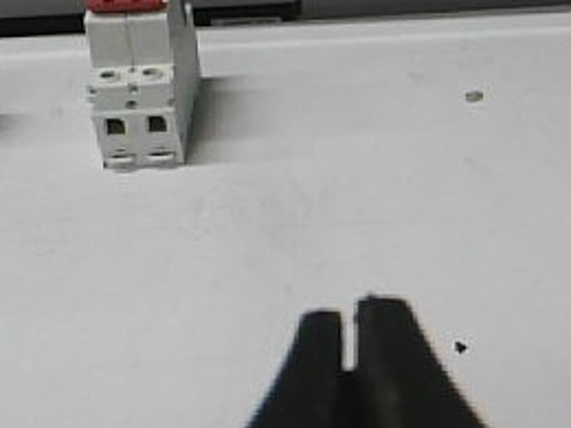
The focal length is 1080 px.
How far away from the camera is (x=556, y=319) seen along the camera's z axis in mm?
370

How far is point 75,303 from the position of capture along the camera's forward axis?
15.89 inches

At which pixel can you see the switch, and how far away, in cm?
(141, 73), 45.1 cm

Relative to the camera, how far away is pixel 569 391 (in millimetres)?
344

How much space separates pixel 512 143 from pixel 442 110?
4.1 cm

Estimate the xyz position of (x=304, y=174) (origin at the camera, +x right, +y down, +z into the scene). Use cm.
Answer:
(0.8, -1.7, 45.7)

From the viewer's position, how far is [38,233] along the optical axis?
441 millimetres

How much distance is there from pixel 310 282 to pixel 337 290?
11 millimetres

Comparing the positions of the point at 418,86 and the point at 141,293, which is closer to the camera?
the point at 141,293

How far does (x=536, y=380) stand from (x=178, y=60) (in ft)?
0.70

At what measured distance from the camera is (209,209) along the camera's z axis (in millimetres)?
443

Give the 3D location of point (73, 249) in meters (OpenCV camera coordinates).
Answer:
(-0.082, 0.013, 0.429)

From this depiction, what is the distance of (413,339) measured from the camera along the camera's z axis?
10.4 cm

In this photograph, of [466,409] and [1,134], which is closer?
[466,409]

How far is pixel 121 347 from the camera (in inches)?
15.03

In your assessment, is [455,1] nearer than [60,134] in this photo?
No

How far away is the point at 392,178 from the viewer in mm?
448

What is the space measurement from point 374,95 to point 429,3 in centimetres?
9.4
